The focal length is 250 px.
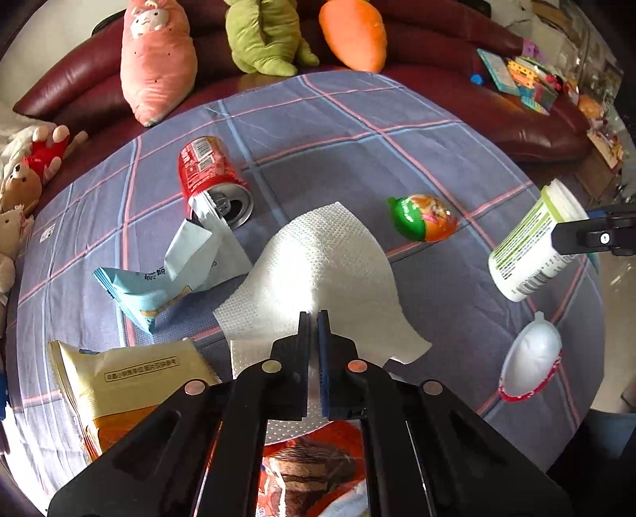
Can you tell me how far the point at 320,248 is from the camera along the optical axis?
0.494ft

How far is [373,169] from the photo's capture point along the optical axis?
248mm

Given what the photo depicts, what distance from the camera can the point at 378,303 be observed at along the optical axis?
0.153 metres

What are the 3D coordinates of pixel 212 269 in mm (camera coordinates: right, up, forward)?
(-73, -8, 172)

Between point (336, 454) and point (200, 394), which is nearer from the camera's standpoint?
point (200, 394)

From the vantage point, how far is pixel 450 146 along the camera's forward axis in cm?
27.6

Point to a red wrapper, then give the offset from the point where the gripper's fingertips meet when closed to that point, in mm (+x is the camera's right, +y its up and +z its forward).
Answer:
[310, 469], offset (0, -54, -56)

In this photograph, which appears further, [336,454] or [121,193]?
[121,193]

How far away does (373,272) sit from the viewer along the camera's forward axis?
157 millimetres

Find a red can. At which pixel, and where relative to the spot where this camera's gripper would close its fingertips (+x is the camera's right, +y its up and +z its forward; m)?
(210, 175), offset (-0.077, 0.100, 0.041)

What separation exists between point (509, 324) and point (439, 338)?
0.077 meters

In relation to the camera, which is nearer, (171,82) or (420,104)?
(420,104)

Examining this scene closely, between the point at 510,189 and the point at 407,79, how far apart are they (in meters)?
0.614

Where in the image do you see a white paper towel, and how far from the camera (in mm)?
(318, 274), 142 mm

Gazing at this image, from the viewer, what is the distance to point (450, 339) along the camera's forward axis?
15.6cm

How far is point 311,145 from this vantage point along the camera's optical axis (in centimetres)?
27.2

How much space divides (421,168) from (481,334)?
0.191 m

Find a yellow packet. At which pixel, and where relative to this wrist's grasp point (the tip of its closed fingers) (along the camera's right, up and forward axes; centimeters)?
(119, 381), offset (-9.5, -2.7, -4.9)

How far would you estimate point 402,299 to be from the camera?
6.85 inches

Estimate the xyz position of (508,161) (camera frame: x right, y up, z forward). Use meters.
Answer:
(0.315, 0.155, 0.271)

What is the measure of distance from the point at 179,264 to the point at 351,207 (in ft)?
0.502

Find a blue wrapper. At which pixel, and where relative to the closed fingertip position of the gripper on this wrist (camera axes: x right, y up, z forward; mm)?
[159, 282], offset (-98, 19, 6)

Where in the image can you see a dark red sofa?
(516, 119)
